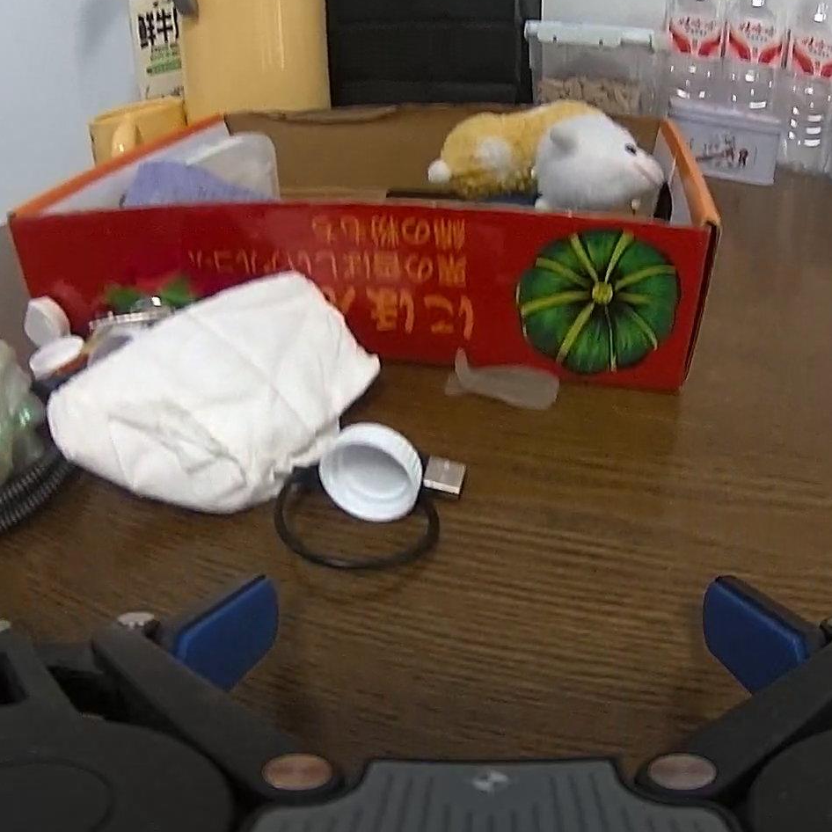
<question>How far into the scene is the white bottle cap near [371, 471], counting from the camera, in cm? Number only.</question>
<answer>19.1</answer>
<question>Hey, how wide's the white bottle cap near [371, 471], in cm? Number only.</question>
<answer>3.0</answer>
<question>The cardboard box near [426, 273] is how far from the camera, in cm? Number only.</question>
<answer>23.6</answer>
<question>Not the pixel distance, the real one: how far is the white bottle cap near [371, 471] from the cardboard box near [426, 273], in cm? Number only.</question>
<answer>8.4</answer>
